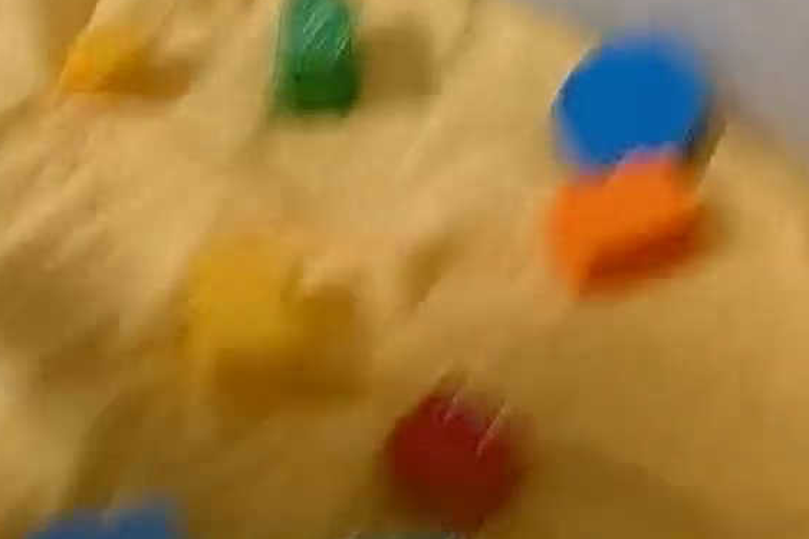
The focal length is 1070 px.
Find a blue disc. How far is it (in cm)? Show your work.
Position in the image: (640, 95)
Edge pixels: (553, 114), (708, 86)
Apparent size = √((708 − 553)² + (114 − 86)²) = 158 px
Actual size ≈ 4.0 cm
Depth = focal length × actual size / apparent size = 1070 × 4.0 / 158 = 27.1 cm
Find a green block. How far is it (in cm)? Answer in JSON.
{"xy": [321, 75], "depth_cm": 27.3}
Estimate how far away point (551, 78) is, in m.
0.29
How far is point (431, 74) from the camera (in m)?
0.29
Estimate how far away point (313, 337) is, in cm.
22.9
